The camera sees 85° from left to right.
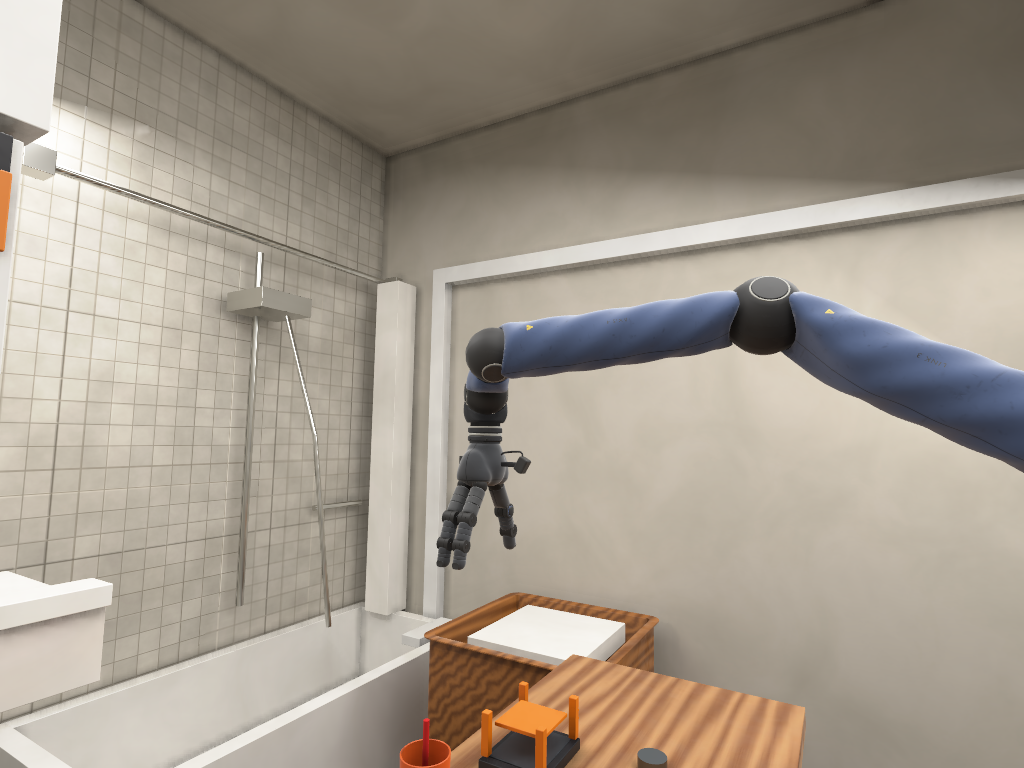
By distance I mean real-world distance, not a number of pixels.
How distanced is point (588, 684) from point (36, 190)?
225.1cm

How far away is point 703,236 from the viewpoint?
7.236ft

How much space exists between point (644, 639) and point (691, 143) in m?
1.971

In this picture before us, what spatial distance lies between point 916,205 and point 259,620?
9.843ft

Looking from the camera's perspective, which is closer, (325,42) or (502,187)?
(325,42)

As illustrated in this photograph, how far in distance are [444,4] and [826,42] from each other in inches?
56.74

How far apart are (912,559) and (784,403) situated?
635 mm

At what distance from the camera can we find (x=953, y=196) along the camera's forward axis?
71.31 inches

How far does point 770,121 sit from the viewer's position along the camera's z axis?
7.131 ft

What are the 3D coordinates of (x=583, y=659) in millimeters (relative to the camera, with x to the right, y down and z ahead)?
(203, 782, 1580)

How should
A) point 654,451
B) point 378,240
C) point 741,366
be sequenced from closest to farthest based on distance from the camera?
point 741,366, point 654,451, point 378,240

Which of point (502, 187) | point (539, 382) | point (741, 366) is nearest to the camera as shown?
point (741, 366)

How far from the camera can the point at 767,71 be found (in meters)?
2.196

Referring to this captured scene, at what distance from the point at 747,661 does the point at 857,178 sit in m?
1.802

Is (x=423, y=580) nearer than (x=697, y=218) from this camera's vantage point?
No

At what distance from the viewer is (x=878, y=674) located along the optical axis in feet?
6.066

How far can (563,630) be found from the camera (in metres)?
2.015

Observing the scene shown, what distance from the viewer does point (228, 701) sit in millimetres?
2235

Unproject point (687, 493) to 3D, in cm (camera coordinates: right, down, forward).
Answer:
(69.6, 43.4, 220.8)

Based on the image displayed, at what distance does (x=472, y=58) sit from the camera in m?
2.362

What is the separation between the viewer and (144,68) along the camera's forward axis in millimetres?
2093

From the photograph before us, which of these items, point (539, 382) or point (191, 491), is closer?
point (191, 491)

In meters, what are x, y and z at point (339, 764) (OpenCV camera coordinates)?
(-0.582, 1.283, 1.877)
